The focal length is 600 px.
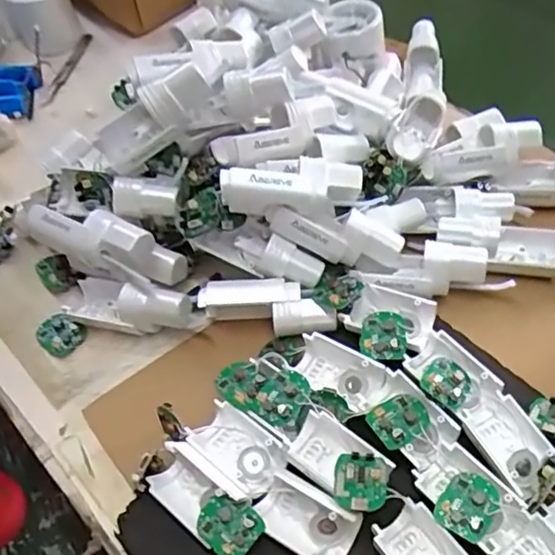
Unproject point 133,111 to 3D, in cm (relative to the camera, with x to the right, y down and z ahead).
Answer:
(-9.9, -11.5, 45.0)

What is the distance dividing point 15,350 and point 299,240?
0.220 m

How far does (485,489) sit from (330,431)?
0.304 ft

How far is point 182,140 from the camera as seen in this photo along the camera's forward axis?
45.4 cm

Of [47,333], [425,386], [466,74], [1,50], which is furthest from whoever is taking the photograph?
[466,74]

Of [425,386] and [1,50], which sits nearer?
[425,386]

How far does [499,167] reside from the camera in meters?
0.446

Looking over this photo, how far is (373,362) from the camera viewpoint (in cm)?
36.4

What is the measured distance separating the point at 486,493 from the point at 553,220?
0.798 ft

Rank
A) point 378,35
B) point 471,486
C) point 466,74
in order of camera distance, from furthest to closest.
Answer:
point 466,74, point 378,35, point 471,486

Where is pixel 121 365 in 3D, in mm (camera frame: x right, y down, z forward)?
(-108, 63, 432)

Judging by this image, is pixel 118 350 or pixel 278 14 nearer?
pixel 118 350

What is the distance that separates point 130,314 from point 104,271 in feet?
0.177

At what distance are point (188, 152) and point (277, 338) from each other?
0.499 ft

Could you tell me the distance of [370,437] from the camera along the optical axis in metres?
0.339

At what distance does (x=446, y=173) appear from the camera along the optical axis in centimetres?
44.2

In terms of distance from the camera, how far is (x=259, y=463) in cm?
35.0

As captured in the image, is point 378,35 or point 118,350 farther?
point 378,35

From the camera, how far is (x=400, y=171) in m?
0.441

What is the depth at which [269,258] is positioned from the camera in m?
0.414

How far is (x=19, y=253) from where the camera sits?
529 millimetres

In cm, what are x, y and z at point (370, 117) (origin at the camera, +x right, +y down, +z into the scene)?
(7.1, -11.8, 46.1)

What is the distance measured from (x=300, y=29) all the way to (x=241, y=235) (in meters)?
0.197
